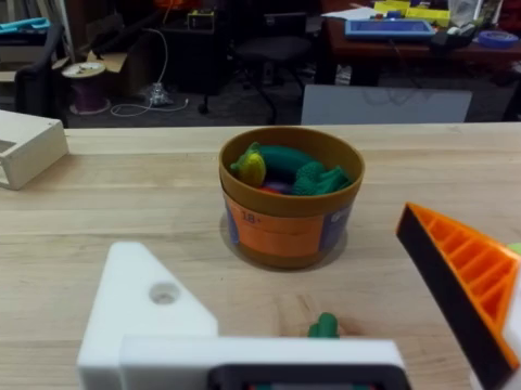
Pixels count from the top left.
<question>Compared to 200 millimeters, is the orange bucket wider?
Options: Yes | No</question>
<answer>No</answer>
<question>How far from the small dark-green vegetable at (323, 324) is the orange bucket at (289, 221)?
Options: 169 millimeters | 90 millimeters | 317 millimeters | 48 millimeters</question>
<answer>90 millimeters</answer>
